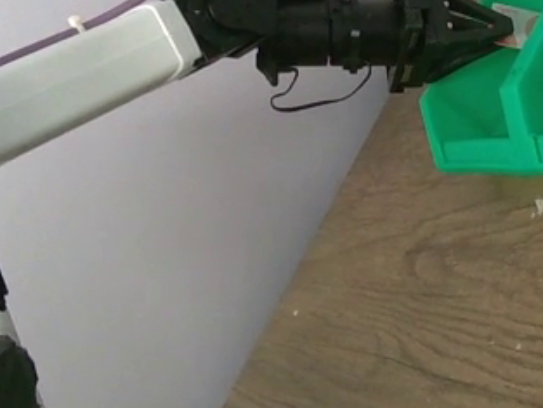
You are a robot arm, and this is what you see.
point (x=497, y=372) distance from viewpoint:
0.449 m
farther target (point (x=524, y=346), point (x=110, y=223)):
Point (x=110, y=223)
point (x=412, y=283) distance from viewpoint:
0.590 m
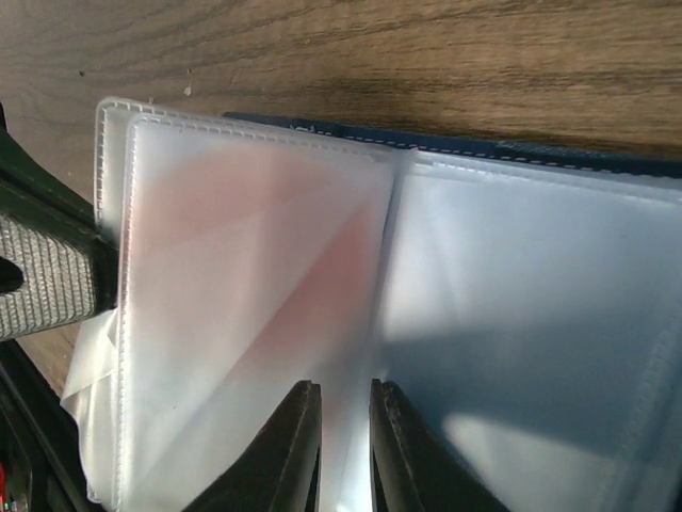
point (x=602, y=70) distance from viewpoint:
0.077 m
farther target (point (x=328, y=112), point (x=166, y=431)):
Point (x=328, y=112)
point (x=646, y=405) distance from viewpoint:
0.071 m
